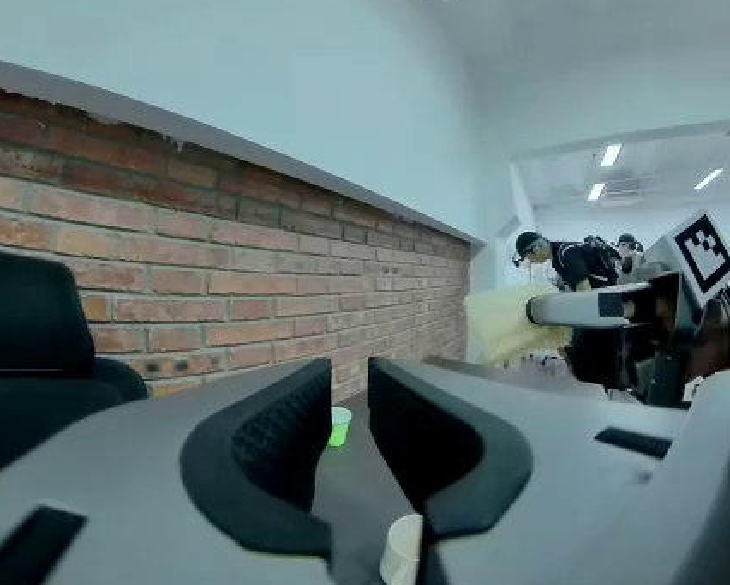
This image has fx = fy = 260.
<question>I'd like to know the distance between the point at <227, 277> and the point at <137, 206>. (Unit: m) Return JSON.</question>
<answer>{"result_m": 0.258}</answer>
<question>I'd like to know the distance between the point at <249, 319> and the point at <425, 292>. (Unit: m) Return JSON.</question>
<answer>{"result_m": 1.026}</answer>
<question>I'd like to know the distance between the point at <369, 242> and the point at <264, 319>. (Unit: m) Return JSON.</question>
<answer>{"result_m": 0.523}</answer>
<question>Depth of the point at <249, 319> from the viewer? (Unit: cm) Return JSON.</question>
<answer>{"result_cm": 64.6}</answer>
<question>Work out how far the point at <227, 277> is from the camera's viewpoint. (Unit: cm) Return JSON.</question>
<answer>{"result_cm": 58.8}</answer>
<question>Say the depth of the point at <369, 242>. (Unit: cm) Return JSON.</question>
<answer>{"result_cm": 102.0}</answer>
